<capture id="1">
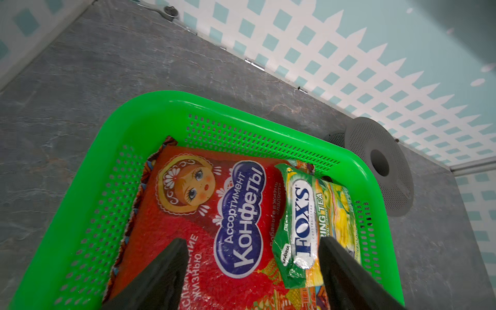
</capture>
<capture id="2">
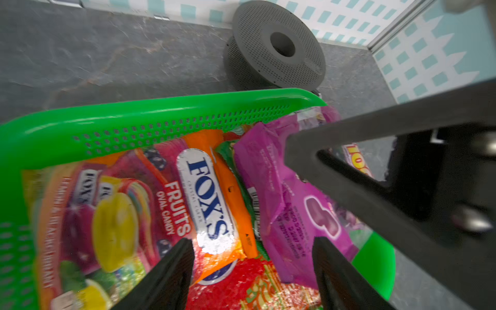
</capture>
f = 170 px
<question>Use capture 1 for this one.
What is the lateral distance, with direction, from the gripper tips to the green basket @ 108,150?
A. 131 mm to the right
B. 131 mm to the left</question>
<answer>B</answer>
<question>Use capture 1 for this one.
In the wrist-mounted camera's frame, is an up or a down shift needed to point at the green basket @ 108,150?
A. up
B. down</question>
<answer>A</answer>
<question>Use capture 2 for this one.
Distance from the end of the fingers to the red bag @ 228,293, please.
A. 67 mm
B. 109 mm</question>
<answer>B</answer>
